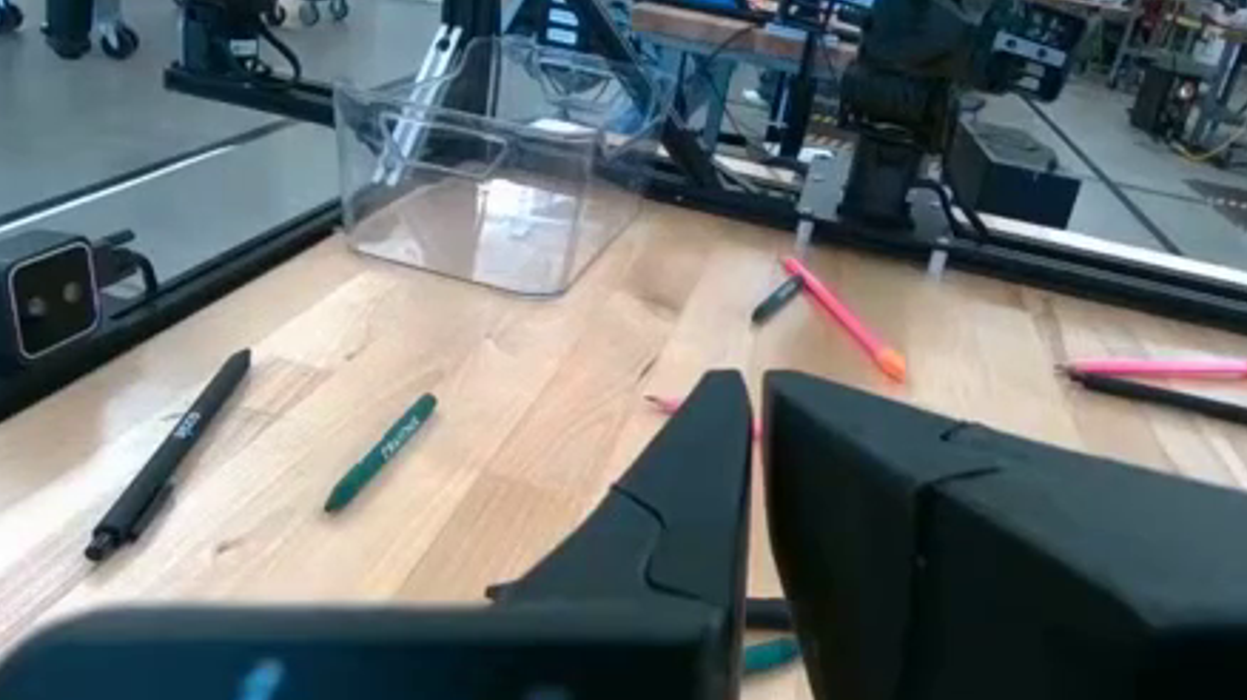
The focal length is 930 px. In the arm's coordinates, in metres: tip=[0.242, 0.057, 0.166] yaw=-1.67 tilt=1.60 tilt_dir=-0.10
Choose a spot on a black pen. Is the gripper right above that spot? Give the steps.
Black pen: at (143, 499)
Going straight down, the gripper lands: below the picture
Offset right in the picture: about -0.179 m
Offset up in the picture: about 0.194 m
Picture right, in the arm's axes = (cos(yaw), sin(yaw)) = (cos(-1.67), sin(-1.67)) = (-0.099, -0.995)
Picture up, in the arm's axes = (-sin(yaw), cos(yaw)) = (0.995, -0.099)
Move = offset right * picture right + offset up * picture up = -0.179 * (-0.099, -0.995) + 0.194 * (0.995, -0.099) = (0.211, 0.159) m
New position = tip + move = (0.242, 0.057) + (0.211, 0.159) = (0.453, 0.216) m
Distance to move = sqrt(0.211^2 + 0.159^2) = 0.264 m
Lined up (within 0.02 m)? 0.264 >= 0.02, so no
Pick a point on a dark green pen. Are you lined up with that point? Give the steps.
Dark green pen: at (414, 416)
Going straight down, the gripper lands: below the picture
Offset right in the picture: about -0.101 m
Offset up in the picture: about 0.275 m
Picture right, in the arm's axes = (cos(yaw), sin(yaw)) = (cos(-1.67), sin(-1.67)) = (-0.099, -0.995)
Picture up, in the arm's axes = (-sin(yaw), cos(yaw)) = (0.995, -0.099)
Move = offset right * picture right + offset up * picture up = -0.101 * (-0.099, -0.995) + 0.275 * (0.995, -0.099) = (0.284, 0.073) m
New position = tip + move = (0.242, 0.057) + (0.284, 0.073) = (0.526, 0.130) m
Distance to move = sqrt(0.284^2 + 0.073^2) = 0.293 m
Lined up (within 0.02 m)? 0.293 >= 0.02, so no
